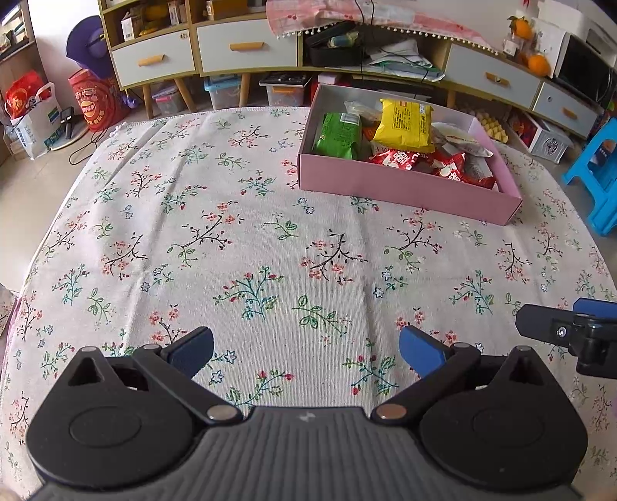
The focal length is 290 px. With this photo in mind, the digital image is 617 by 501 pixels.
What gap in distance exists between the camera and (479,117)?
3.402 feet

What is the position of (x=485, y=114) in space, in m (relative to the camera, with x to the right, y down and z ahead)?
(0.881, -0.722, 1.066)

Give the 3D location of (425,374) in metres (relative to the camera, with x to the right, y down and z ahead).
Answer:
(0.050, 0.047, 0.106)

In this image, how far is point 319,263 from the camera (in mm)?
243

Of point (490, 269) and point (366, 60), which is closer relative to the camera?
point (490, 269)

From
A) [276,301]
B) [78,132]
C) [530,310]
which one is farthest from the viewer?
[78,132]

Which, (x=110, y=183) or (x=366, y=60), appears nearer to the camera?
(x=110, y=183)

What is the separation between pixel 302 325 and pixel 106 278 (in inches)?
7.63

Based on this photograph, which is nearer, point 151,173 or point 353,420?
point 353,420

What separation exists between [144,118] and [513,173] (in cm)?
137.8

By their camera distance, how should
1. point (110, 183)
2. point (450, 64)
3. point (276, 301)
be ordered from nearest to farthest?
1. point (276, 301)
2. point (110, 183)
3. point (450, 64)

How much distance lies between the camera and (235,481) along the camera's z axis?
3.9 centimetres

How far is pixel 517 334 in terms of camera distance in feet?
0.679

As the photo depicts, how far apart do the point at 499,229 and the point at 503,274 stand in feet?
0.223

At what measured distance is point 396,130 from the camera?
0.838 feet

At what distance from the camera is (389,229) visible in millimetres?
271

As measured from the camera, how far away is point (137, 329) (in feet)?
0.670

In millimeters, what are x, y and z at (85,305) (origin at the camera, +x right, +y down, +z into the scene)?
(-210, 41, 213)

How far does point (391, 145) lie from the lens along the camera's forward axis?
264 millimetres

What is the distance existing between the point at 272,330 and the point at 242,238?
3.66 inches

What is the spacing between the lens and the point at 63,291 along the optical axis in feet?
0.715

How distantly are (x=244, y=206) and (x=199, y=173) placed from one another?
0.277 feet

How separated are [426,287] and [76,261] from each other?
0.354 metres
